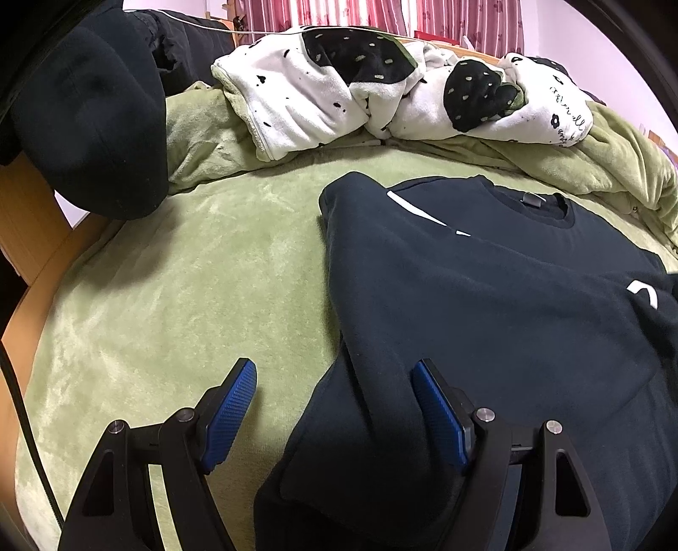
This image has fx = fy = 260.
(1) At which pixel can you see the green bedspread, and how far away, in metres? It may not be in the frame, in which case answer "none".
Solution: 191,297, 0.196 metres
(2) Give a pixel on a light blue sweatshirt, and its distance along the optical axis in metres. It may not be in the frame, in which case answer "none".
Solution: none
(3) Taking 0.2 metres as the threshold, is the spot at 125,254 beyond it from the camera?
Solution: Yep.
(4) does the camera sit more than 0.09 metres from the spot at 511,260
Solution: Yep.
